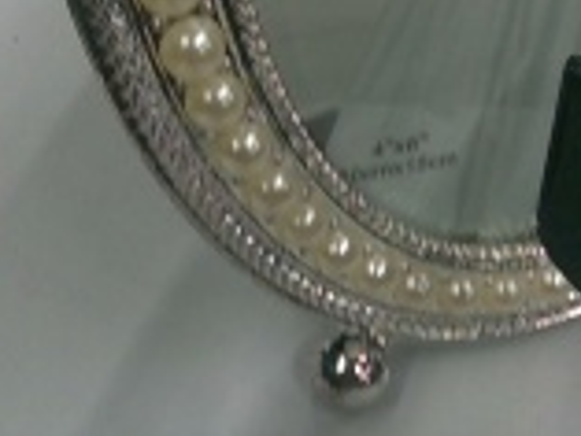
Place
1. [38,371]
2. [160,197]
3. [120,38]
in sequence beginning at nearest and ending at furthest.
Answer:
[120,38], [38,371], [160,197]

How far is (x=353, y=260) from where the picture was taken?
113mm

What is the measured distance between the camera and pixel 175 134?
0.094m

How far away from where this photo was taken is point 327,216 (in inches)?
4.26

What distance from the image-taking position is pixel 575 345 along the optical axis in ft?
0.482

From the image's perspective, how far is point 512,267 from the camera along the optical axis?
13.0cm

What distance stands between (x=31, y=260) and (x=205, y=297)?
3.2cm

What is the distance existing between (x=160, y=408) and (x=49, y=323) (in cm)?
2.4

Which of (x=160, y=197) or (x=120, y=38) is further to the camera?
(x=160, y=197)

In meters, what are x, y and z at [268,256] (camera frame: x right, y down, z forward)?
(-0.003, 0.005, 0.107)

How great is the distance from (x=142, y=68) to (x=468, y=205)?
6.0 centimetres

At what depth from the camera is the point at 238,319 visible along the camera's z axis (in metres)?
0.142

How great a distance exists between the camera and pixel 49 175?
0.152 meters

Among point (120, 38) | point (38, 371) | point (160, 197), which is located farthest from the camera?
point (160, 197)

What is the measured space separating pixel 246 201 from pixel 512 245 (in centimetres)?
4.9

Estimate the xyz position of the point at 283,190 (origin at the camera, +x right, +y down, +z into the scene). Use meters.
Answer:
(-0.001, -0.004, 0.103)

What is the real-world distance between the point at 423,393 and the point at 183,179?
0.212 ft

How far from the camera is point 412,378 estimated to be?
0.461 ft

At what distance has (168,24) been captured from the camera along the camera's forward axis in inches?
3.44

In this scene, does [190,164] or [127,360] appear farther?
[127,360]

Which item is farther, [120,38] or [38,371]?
[38,371]

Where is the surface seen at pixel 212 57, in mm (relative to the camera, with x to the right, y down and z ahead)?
(-9, -19, 91)

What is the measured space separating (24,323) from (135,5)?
72 mm
